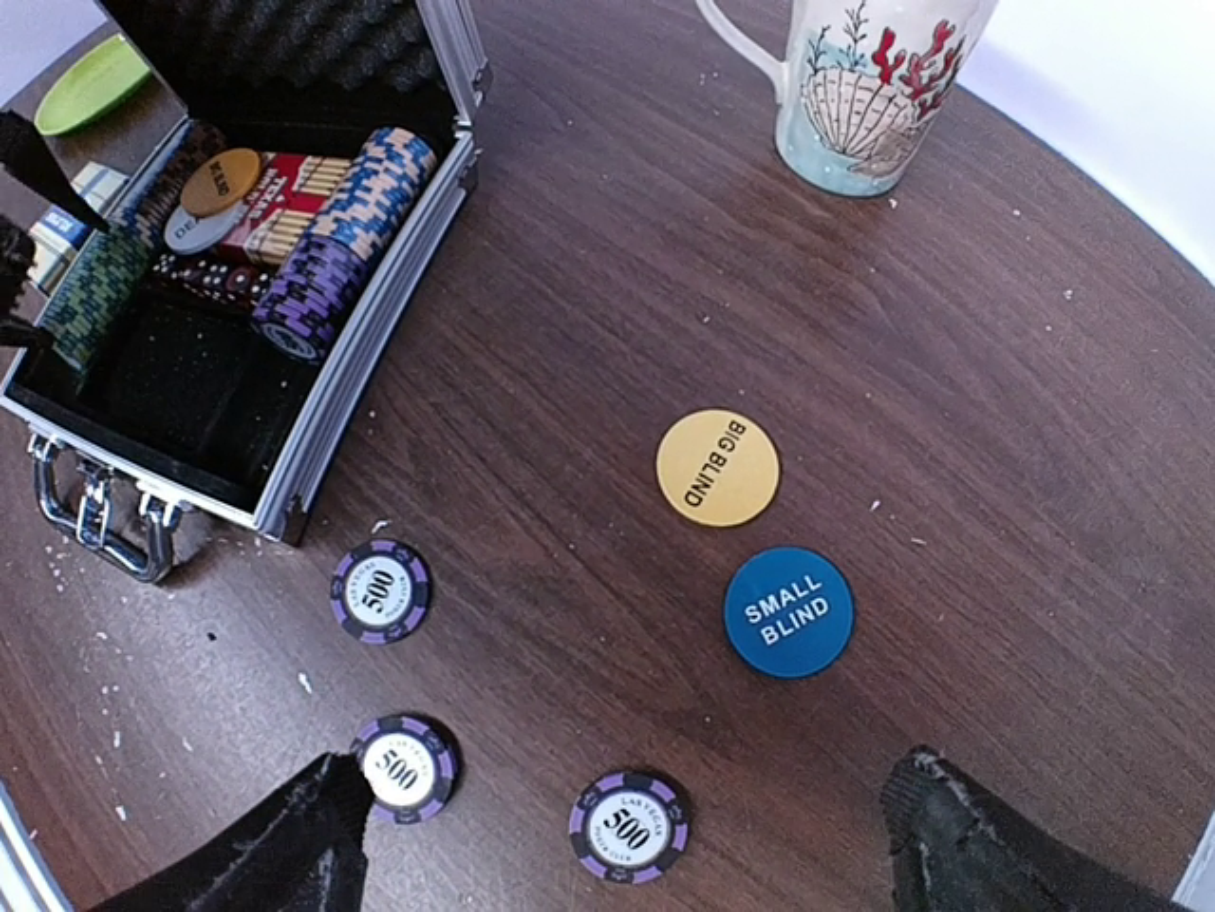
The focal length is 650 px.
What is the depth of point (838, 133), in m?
0.271
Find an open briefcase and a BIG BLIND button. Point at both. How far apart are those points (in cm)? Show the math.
Open briefcase: pixel (380, 304), depth ≈ 25.0 cm
BIG BLIND button: pixel (718, 466), depth ≈ 24.5 cm
Difference in the image plane ≈ 15.2 cm
Depth difference = 25.0 - 24.5 = 0.5 cm
Total distance = √(difference in the image plane² + depth difference²) = √(15.2² + 0.5²) = 15.2 cm
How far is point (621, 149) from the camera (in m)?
0.317
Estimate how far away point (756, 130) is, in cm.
32.6
